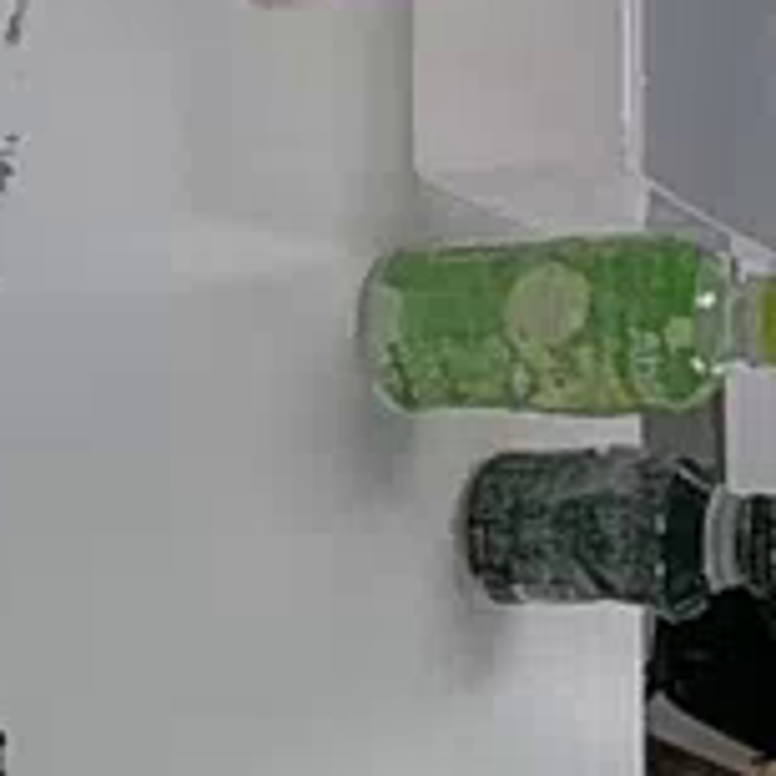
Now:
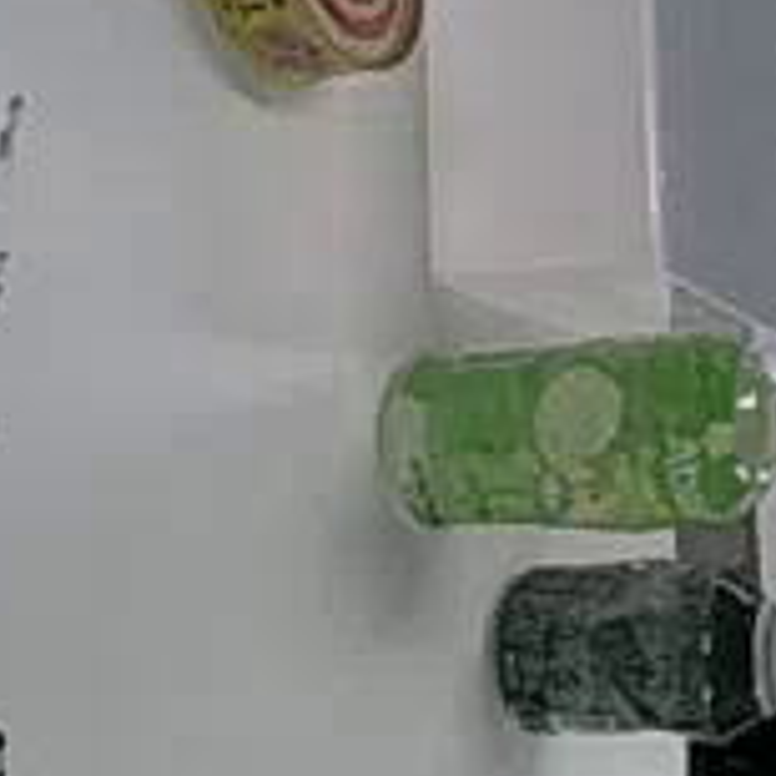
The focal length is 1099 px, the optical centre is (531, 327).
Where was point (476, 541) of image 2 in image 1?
[449, 424]
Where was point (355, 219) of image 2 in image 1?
[341, 113]
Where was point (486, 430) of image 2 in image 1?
[460, 319]
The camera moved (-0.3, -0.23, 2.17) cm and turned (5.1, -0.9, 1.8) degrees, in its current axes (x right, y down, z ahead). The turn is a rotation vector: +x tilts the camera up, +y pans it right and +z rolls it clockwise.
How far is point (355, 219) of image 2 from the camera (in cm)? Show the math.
Same point in image 1: (341, 113)
Lens distortion: small
Corrected for the turn = (341, 113) rotated by (-5.1, 0.9, -1.8) degrees = (356, 219)
Shift in x = 356 − 355 = 1 px, too small to triangulate
Depth ≈ 37.4 cm
